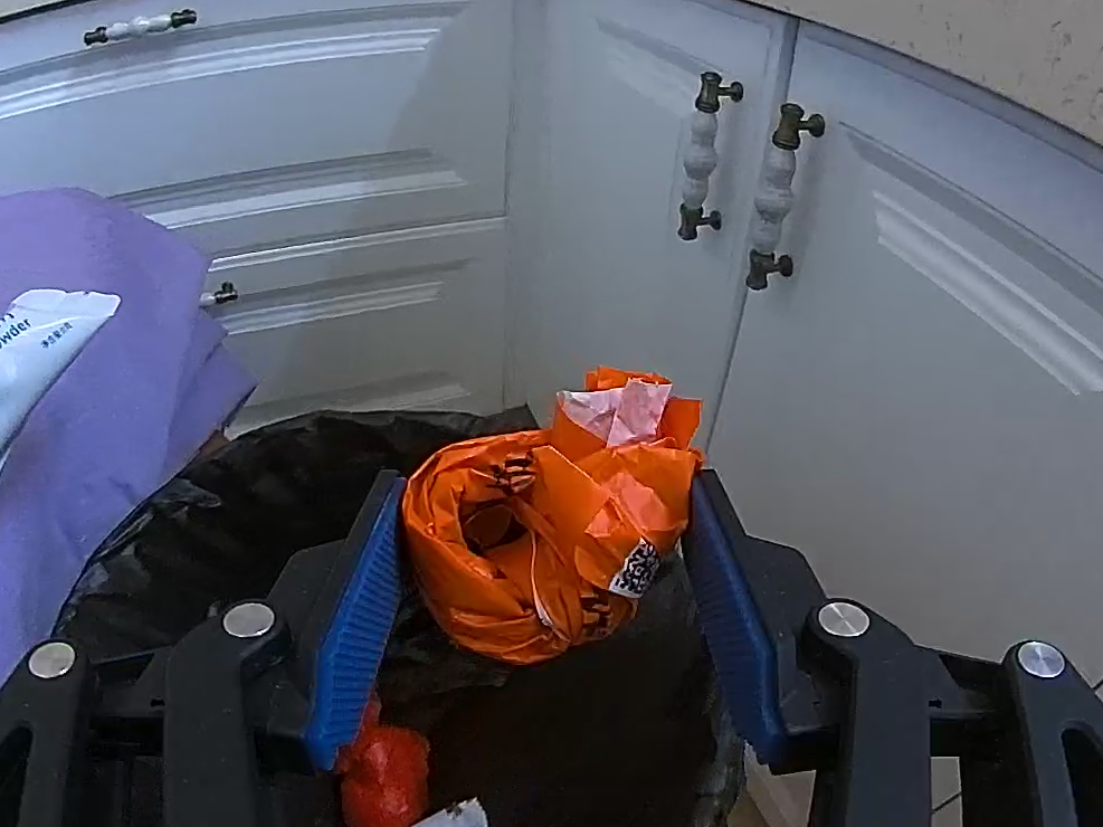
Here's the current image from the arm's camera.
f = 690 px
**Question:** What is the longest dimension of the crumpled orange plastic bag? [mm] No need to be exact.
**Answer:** 53 millimeters

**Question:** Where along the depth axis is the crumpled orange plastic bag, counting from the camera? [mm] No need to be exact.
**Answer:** 108 millimeters

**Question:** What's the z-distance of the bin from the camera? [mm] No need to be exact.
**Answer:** 205 millimeters

